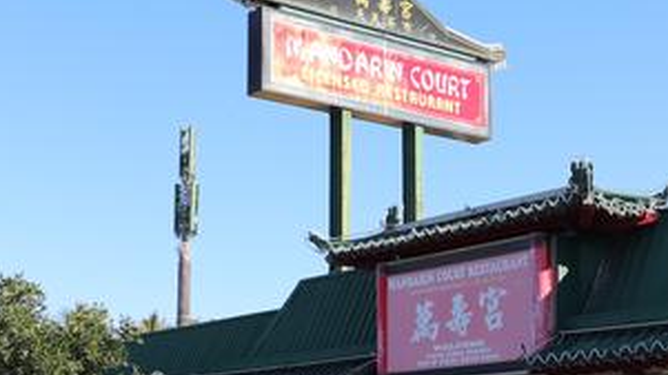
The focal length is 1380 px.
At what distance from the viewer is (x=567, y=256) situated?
16.4 metres

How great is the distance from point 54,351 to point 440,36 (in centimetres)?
1060

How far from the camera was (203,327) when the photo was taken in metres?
27.0

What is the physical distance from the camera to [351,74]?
84.6 ft

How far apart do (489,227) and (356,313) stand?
458cm

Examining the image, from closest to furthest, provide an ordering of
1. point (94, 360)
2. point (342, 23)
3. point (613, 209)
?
1. point (613, 209)
2. point (94, 360)
3. point (342, 23)

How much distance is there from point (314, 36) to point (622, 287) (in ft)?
35.8

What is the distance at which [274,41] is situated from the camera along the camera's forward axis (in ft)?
81.3

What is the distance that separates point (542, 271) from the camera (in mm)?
16101

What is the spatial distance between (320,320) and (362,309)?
1106 millimetres

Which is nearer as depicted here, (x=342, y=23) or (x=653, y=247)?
(x=653, y=247)

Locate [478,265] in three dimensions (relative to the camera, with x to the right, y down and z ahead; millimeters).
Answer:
(1797, 969, 17075)

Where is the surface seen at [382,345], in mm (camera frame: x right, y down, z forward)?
(661, 2135, 18614)

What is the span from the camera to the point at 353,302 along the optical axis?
2092cm

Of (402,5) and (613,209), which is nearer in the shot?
(613,209)

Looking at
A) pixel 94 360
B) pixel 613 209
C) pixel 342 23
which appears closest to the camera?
pixel 613 209

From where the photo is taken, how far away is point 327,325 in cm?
2121

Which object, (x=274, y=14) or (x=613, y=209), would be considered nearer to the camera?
(x=613, y=209)

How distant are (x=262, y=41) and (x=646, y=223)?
33.0 ft

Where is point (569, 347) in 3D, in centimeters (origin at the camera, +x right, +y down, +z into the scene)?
(268, 183, 1552)

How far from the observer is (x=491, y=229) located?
16667 mm

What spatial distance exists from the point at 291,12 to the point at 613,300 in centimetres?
1107

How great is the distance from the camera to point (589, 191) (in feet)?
50.4
